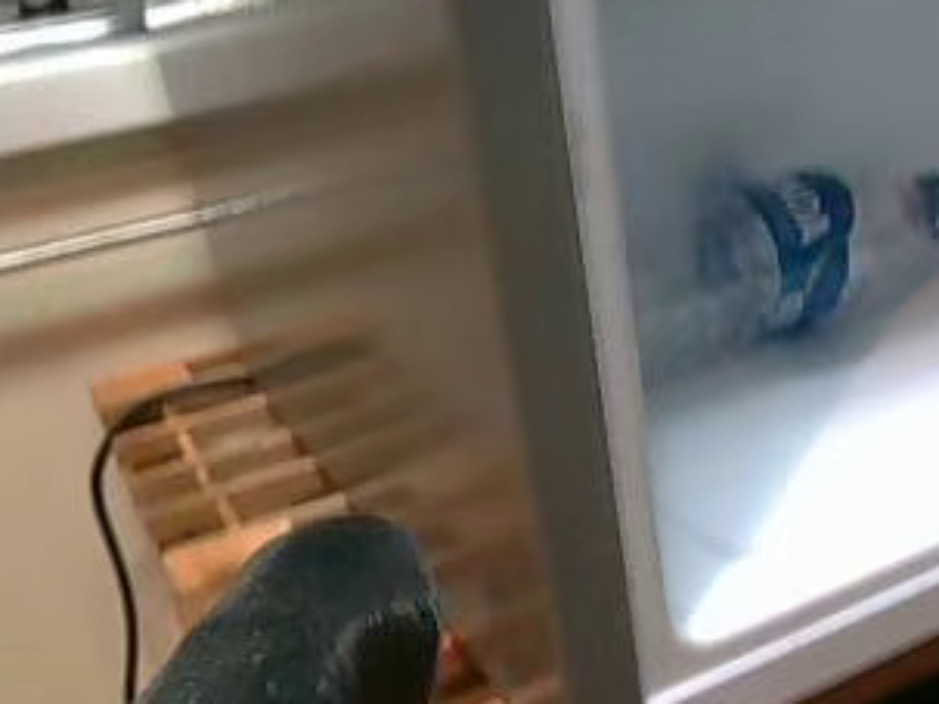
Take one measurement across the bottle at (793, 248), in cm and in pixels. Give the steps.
Physical size ≈ 6.3 cm
Opposite edges: (773, 182), (818, 327)
Size in the image = √((818 − 773)² + (327 − 182)²) = 152 px
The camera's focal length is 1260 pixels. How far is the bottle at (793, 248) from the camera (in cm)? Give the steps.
Depth = focal length × physical size / size in the image = 1260 × 6.3 / 152 = 52.2 cm
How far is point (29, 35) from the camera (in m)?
0.628
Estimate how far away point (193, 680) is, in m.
0.071
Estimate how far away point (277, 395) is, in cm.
62.0
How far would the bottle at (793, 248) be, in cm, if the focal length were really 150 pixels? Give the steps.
Depth = focal length × physical size / size in the image = 150 × 6.3 / 152 = 6.2 cm
